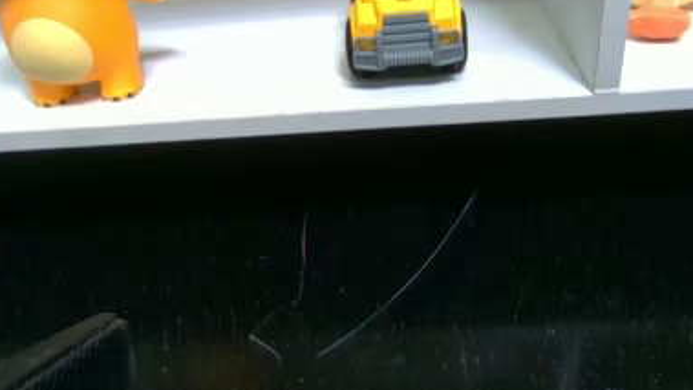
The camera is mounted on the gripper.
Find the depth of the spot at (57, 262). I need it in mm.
roughly 384 mm
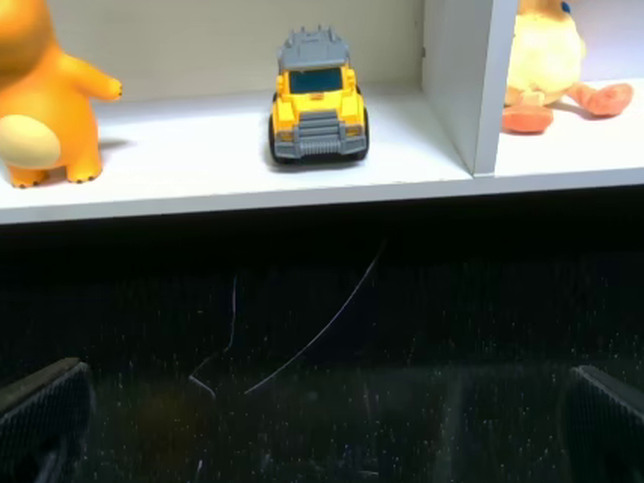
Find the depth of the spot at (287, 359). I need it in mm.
roughly 310 mm
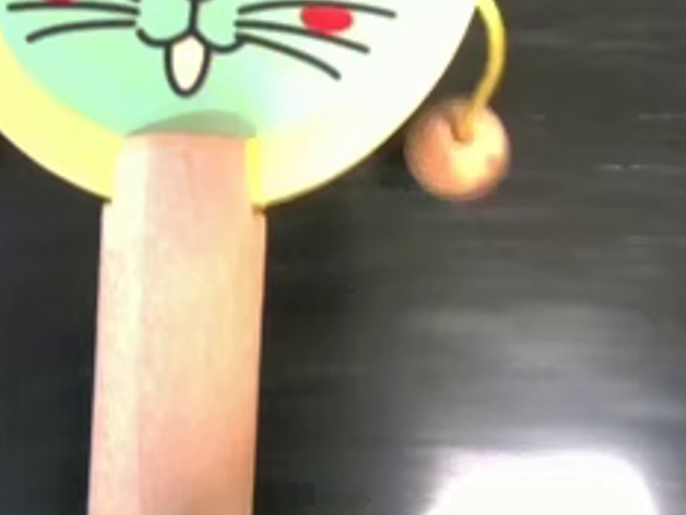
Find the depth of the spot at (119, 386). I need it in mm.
roughly 88 mm
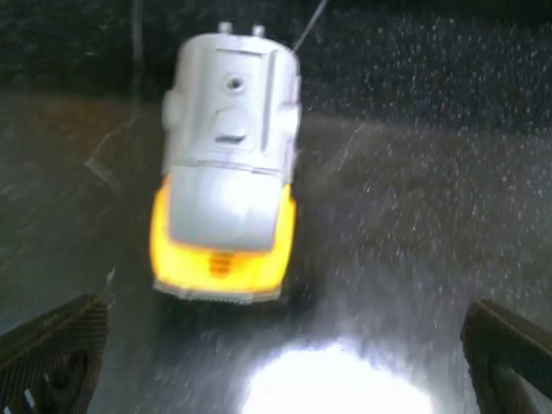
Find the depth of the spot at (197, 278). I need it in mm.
roughly 145 mm
